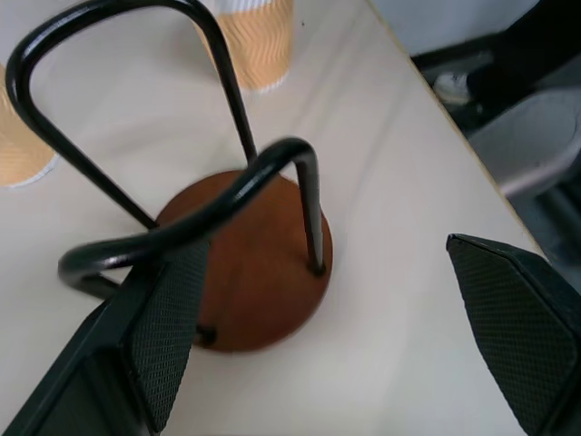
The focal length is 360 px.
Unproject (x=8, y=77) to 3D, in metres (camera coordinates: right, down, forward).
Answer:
(-0.077, -0.039, 0.096)

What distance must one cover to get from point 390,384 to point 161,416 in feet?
0.437

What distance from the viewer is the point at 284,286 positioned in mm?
188

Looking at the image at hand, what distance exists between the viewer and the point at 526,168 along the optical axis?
35.5 cm

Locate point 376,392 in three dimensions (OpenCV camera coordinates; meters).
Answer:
(0.041, 0.084, 0.171)

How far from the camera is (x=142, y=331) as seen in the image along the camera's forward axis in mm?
63

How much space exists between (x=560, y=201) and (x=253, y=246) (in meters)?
0.954

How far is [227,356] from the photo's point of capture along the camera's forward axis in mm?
183

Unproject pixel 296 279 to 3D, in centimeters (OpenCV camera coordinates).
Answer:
(0.3, 3.2, 18.9)

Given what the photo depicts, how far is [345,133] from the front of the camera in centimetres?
23.7

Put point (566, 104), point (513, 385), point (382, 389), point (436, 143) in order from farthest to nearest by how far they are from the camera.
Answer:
point (566, 104) → point (436, 143) → point (382, 389) → point (513, 385)

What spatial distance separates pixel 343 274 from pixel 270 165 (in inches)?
5.15

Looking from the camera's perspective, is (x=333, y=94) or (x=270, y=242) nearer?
(x=270, y=242)

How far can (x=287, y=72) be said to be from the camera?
258 mm

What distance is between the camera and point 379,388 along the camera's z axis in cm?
17.2

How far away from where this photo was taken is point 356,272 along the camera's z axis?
0.644ft

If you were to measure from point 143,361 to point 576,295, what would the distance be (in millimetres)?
81

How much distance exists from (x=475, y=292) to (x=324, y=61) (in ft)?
0.733

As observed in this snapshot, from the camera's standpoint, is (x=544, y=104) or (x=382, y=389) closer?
(x=382, y=389)

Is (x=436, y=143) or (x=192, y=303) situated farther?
(x=436, y=143)

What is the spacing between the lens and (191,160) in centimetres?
23.3

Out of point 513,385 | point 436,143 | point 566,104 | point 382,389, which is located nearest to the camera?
point 513,385

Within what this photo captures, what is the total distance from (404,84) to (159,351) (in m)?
0.244
